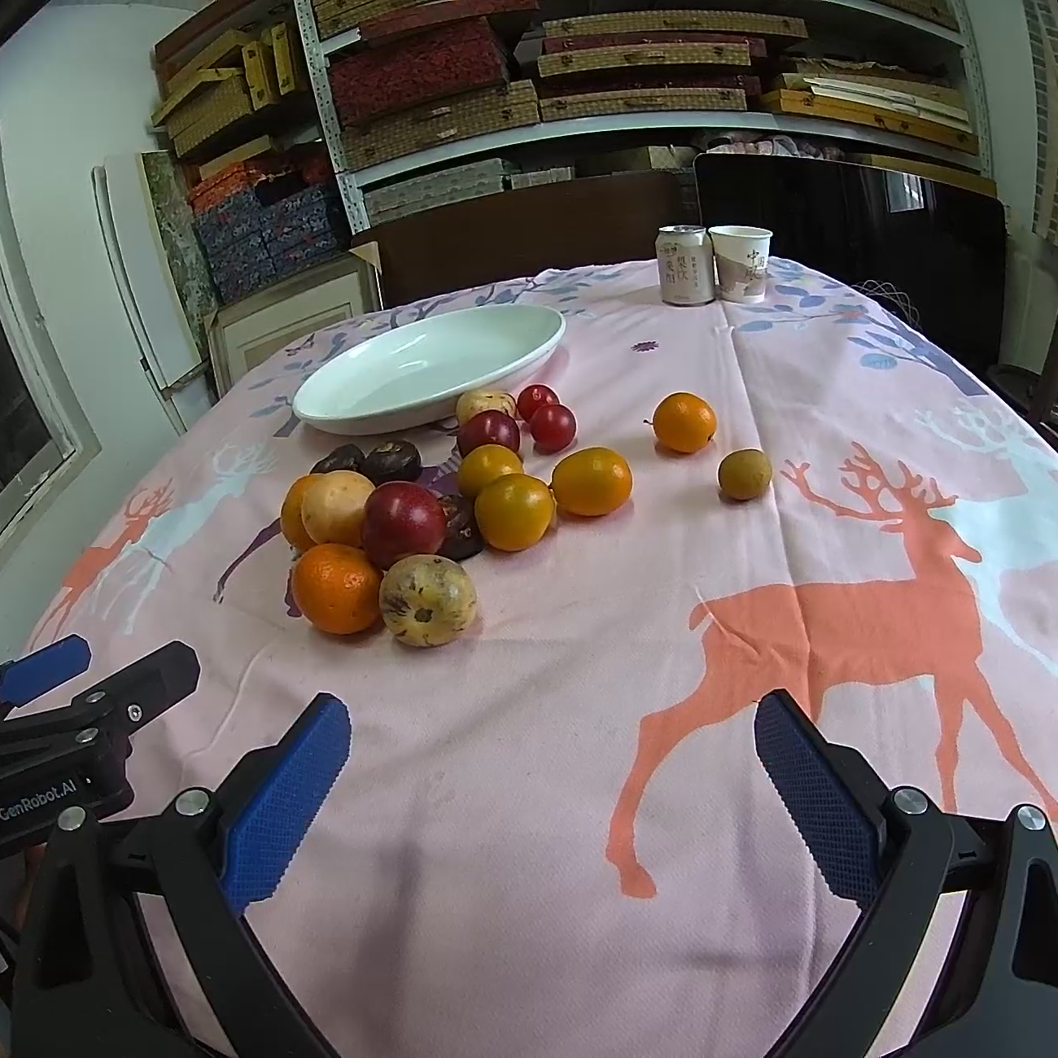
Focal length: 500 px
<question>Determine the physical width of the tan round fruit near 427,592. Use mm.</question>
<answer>Approximately 41 mm</answer>
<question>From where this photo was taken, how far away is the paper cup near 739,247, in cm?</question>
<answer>Approximately 43.7 cm</answer>
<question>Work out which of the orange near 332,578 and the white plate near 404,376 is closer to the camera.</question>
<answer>The orange</answer>
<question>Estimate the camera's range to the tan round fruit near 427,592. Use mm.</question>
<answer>Approximately 195 mm</answer>
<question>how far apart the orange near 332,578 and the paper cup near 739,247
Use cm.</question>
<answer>Approximately 50.4 cm</answer>
